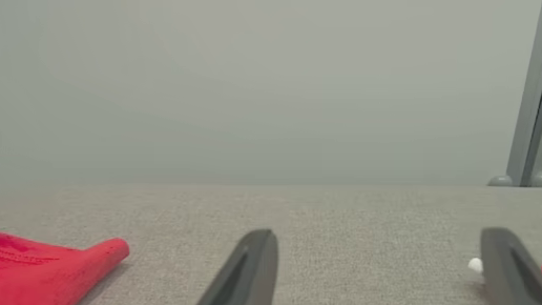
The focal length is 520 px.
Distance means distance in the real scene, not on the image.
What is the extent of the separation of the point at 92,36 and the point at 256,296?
70.2 centimetres

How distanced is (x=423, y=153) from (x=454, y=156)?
4.8 centimetres

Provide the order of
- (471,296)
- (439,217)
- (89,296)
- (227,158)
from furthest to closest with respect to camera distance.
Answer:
(227,158)
(439,217)
(89,296)
(471,296)

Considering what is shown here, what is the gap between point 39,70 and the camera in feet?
2.49

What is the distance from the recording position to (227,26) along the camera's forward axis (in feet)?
2.33

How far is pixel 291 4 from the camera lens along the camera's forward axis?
0.69m

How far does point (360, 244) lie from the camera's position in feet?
1.22

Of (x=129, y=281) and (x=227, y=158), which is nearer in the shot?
(x=129, y=281)

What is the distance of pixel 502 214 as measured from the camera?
404 millimetres

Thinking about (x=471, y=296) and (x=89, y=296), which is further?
(x=89, y=296)

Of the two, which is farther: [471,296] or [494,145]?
[494,145]

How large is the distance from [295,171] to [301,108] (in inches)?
3.90

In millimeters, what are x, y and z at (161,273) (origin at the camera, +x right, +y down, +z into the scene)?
(-70, 80, 354)

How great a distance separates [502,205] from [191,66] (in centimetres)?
46.2

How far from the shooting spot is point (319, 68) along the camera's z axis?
0.72 metres

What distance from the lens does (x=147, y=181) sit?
0.81 meters

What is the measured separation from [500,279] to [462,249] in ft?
0.95

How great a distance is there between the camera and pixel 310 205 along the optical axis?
44.1 cm

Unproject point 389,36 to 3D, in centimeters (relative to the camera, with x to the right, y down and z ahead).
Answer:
(15.8, -15.6, 69.4)

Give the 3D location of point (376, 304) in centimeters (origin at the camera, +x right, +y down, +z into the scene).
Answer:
(6.3, 9.3, 30.4)

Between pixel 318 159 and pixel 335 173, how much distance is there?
0.105 ft

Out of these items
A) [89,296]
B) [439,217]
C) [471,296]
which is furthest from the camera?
[439,217]

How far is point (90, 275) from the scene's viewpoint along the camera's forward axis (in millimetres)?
332
